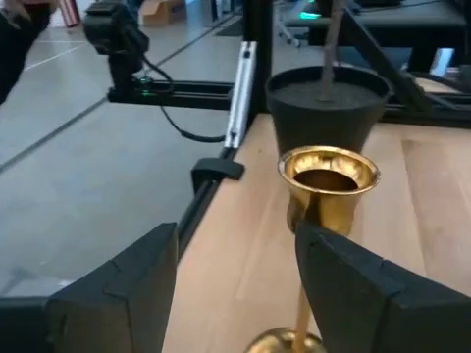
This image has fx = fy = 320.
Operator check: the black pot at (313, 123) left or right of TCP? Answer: Going by the photo, right.
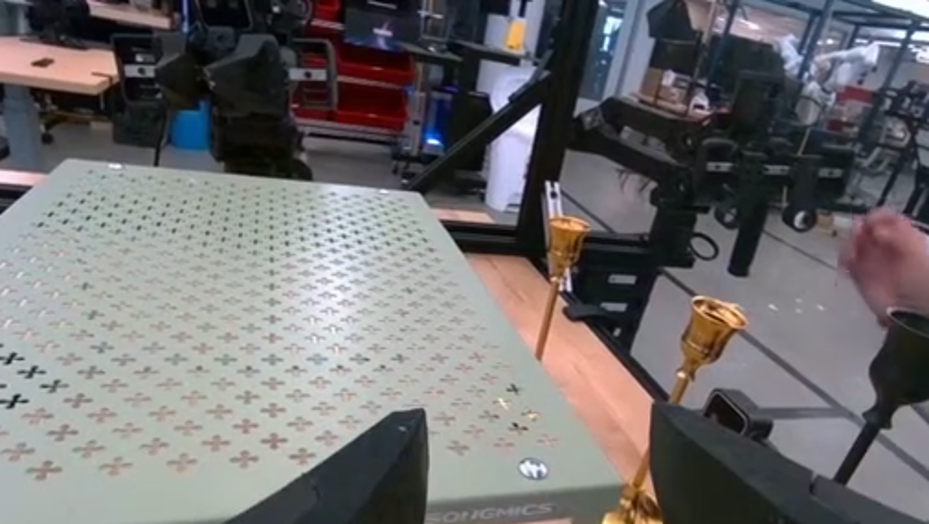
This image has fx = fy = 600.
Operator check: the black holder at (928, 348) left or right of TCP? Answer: Going by the photo, right.
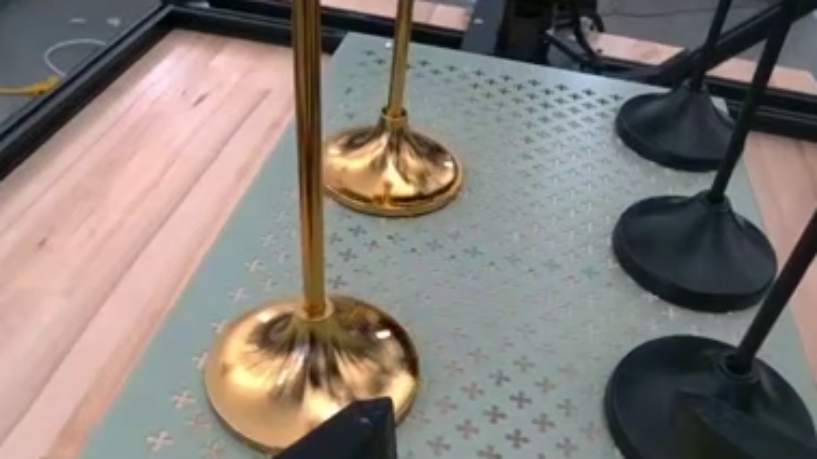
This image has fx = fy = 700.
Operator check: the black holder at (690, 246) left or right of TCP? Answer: Going by the photo, right.
